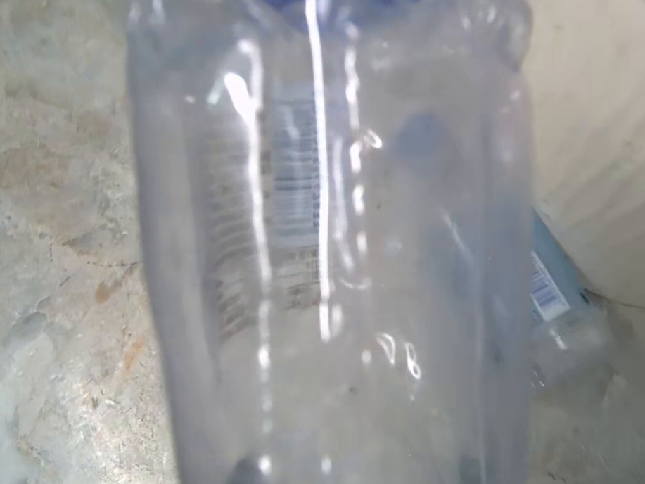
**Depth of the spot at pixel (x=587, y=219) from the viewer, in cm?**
22.6

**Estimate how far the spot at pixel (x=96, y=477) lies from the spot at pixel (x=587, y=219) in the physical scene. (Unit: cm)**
28.9

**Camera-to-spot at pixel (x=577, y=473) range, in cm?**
25.9

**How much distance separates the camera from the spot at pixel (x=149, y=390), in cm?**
29.0

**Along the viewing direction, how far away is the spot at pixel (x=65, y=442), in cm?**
28.4

